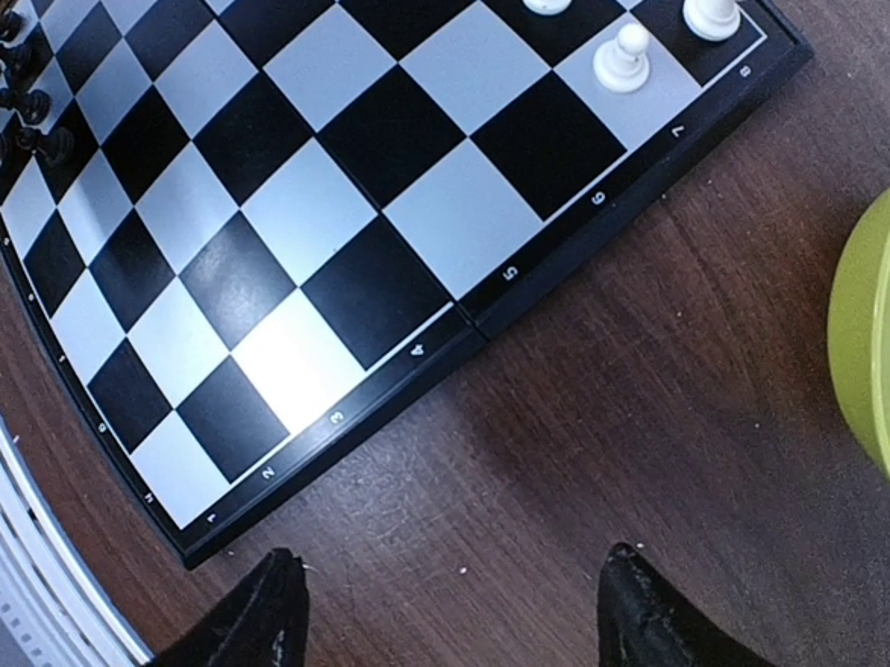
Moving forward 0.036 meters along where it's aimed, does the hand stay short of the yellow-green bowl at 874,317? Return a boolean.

False

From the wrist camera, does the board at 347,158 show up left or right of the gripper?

left

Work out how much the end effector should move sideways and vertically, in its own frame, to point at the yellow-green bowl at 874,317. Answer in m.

right by 0.099 / up by 0.047

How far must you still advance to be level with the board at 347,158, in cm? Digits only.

8.4

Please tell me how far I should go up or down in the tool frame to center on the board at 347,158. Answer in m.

up by 0.067

